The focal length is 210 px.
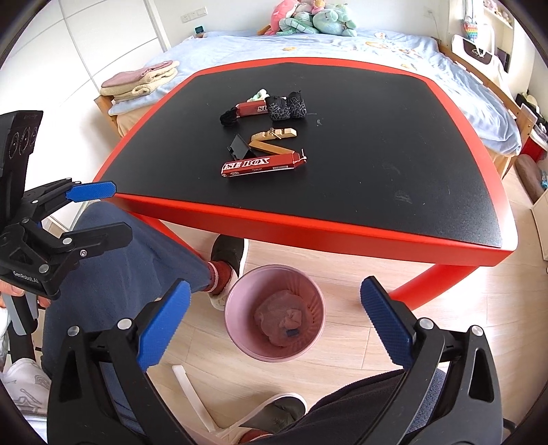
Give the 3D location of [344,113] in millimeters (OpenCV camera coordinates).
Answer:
(105, -162, 272)

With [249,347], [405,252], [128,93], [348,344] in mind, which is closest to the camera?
[405,252]

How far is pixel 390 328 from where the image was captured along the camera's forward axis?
73 mm

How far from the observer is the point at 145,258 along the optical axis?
9.68 inches

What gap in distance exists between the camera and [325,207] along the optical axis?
0.633ft

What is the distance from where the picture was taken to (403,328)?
0.211 feet

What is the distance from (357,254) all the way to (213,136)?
0.252 metres

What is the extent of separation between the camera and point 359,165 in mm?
214

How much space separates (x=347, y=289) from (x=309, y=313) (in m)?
0.140

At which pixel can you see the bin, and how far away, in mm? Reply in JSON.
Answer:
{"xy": [239, 301], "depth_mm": 467}

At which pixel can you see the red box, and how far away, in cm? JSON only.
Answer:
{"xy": [262, 166], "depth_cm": 21.3}

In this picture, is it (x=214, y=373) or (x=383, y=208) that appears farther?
(x=214, y=373)

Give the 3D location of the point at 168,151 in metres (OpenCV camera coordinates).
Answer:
(-0.166, -0.111, 0.289)

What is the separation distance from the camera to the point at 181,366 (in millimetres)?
514

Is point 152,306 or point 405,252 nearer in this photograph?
point 152,306

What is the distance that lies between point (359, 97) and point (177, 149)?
1.026ft

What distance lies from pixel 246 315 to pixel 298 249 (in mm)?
276

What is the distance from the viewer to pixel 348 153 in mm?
226

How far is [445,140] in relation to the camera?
22.0 centimetres
